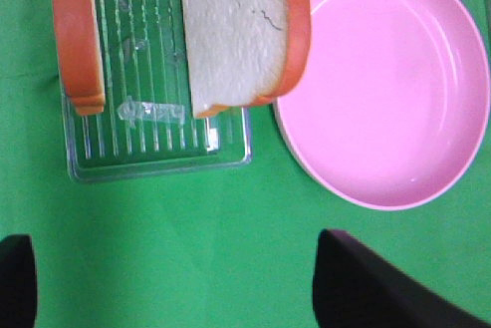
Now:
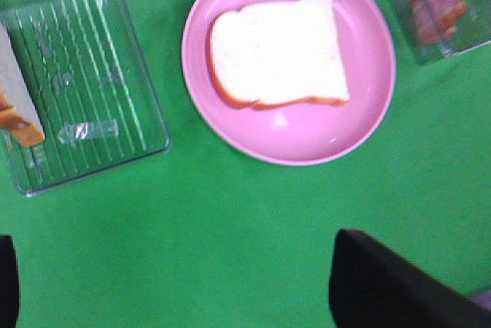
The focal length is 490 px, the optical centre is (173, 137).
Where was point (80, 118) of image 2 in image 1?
[147, 95]
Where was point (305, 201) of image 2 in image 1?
hidden
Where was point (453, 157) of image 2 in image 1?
out of view
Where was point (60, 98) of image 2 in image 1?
[128, 66]
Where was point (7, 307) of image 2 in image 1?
on the gripper
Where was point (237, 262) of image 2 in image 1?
[273, 288]
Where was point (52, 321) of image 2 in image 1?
[71, 315]
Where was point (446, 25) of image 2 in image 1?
out of view
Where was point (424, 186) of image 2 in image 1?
[467, 245]
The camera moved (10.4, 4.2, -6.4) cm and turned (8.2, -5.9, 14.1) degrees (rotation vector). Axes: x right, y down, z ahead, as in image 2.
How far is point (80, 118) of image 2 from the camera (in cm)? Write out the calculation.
Same point in image 1: (147, 95)
Lens distortion: small
Corrected for the turn = (147, 95) rotated by (-8.2, 5.9, -14.1) degrees = (196, 166)
Parallax in x = 196 - 80 = 116 px
Pixels from centre = 196 - 173 = 23 px
Depth = (focal length × move right - pixels from centre × move ahead) / parallax = (490 × 10.4 - 23 × (-6.4)) / 116 = (5096 - (-147.2)) / 116 = 5243.2 / 116 = 45.2 cm
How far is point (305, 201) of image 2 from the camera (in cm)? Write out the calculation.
Same point in image 1: hidden, so can't triangulate
Estimated depth ≈ 47.7 cm
